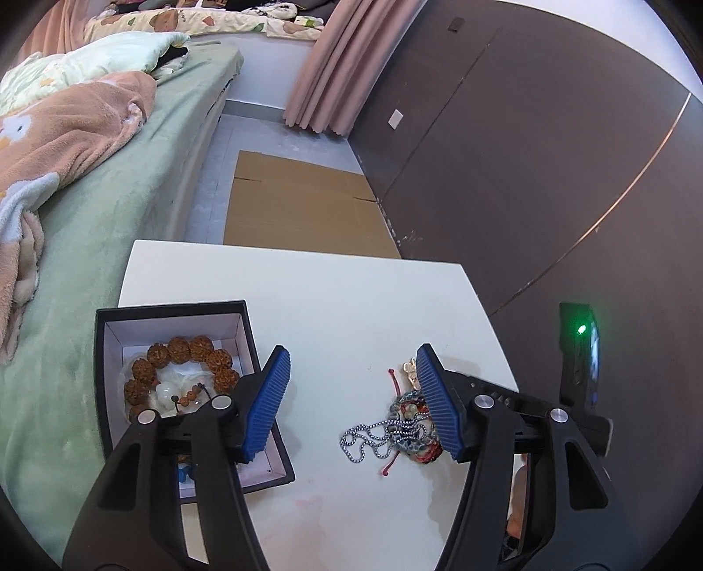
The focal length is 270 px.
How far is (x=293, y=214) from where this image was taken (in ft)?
3.275

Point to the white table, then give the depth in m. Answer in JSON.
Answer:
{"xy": [334, 299], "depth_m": 0.274}

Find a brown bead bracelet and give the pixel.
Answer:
(185, 356)

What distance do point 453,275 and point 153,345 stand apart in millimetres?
381

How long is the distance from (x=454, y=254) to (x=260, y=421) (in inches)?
35.06

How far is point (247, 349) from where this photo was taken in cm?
15.8

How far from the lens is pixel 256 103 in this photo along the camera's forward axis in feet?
4.259

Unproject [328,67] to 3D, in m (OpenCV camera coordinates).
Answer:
(-0.122, -1.127, 1.091)

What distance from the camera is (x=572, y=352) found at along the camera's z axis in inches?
5.64

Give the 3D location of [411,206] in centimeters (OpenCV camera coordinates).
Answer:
(24.6, -31.3, 107.5)

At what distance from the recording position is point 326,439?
0.616ft

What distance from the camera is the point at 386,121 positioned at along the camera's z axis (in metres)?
1.234

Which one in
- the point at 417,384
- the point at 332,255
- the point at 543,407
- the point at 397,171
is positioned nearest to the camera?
the point at 543,407

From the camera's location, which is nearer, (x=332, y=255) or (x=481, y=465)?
(x=481, y=465)

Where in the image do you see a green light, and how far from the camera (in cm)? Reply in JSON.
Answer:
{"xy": [582, 329], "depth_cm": 14.1}

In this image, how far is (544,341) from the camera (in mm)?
560

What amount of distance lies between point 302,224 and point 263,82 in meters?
1.016

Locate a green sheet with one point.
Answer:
[88,229]

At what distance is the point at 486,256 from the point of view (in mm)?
751

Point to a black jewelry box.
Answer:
[106, 334]

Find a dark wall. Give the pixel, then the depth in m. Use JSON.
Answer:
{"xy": [549, 154], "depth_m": 0.536}

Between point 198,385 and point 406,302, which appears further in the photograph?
point 406,302

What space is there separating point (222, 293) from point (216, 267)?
0.030 meters
